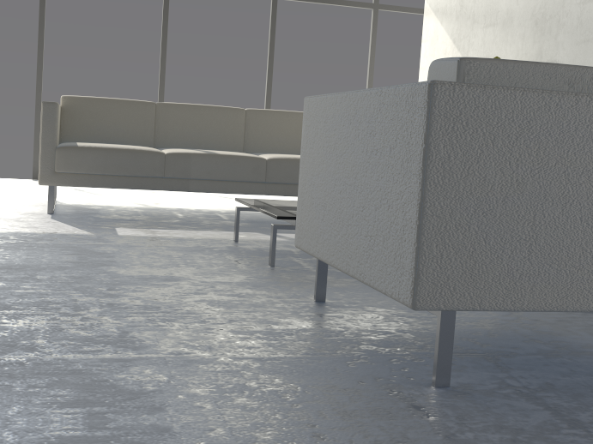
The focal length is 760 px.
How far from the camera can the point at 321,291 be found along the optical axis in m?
2.24

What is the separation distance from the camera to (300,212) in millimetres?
2170

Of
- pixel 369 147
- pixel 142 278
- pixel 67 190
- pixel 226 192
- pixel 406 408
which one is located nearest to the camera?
pixel 406 408

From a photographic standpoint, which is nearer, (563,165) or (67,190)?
(563,165)

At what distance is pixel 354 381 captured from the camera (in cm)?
152

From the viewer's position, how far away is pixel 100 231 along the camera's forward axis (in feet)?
11.3

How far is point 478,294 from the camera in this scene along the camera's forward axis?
59.3 inches

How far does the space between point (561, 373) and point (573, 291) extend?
0.75 ft

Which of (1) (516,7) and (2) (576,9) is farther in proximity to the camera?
(1) (516,7)

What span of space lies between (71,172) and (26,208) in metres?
0.41

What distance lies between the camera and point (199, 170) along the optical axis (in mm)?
4121

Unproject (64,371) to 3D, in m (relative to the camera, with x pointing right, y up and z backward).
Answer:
(-0.44, -0.28, -1.43)

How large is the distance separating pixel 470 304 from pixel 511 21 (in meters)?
3.78

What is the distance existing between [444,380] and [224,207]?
362 centimetres

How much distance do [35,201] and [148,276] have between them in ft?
7.81

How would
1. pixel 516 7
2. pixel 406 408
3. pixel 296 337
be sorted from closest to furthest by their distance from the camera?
pixel 406 408 → pixel 296 337 → pixel 516 7

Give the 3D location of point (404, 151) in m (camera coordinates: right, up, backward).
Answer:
(0.21, 0.14, -1.52)

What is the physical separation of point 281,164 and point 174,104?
876 mm

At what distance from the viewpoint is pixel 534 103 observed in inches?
58.7

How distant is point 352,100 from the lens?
71.2 inches

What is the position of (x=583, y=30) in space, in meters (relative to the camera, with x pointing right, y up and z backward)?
(1.54, 1.04, -4.18)

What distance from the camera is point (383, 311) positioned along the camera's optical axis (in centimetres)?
218

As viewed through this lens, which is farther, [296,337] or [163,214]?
[163,214]
